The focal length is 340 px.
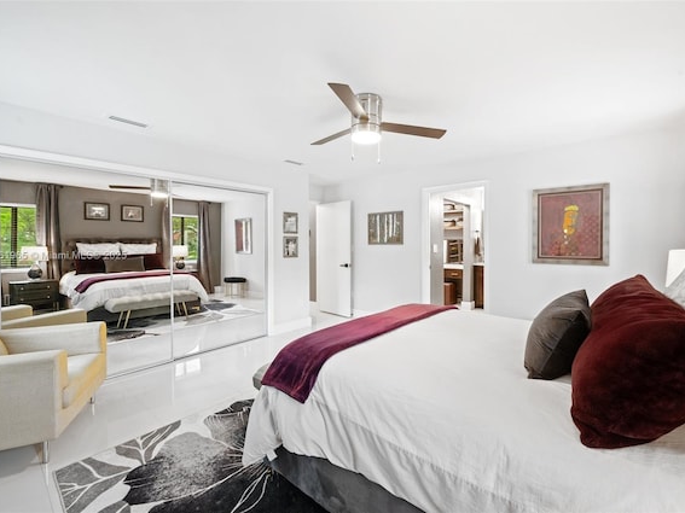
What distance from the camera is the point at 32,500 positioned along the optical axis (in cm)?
183

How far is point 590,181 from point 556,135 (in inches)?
27.3

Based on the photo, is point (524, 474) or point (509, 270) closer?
point (524, 474)

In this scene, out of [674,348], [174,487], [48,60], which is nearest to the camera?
[674,348]

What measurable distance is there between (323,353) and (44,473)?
1.80 meters

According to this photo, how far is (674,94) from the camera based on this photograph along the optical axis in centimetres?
253

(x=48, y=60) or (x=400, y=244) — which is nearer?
(x=48, y=60)

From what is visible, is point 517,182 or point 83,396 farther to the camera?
point 517,182

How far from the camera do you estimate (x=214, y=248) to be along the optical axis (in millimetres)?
4405

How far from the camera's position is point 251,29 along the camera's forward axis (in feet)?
6.28

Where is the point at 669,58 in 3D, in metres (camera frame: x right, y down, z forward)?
(2.11, -1.27, 2.05)

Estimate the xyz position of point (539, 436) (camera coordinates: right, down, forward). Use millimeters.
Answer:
(638, 582, 1054)

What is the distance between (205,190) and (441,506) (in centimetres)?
410

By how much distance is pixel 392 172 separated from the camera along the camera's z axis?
214 inches

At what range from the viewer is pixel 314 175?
18.6 feet

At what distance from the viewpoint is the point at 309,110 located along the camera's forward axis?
9.70 feet

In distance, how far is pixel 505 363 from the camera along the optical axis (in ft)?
5.37

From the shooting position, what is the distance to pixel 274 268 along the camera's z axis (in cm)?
497

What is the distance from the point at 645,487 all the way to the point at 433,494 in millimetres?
645

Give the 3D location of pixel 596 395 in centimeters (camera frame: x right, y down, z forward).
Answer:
(77, 42, 98)

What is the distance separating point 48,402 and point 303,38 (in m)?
2.63

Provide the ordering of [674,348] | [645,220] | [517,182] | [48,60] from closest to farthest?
[674,348], [48,60], [645,220], [517,182]

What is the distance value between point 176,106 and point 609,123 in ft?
13.2
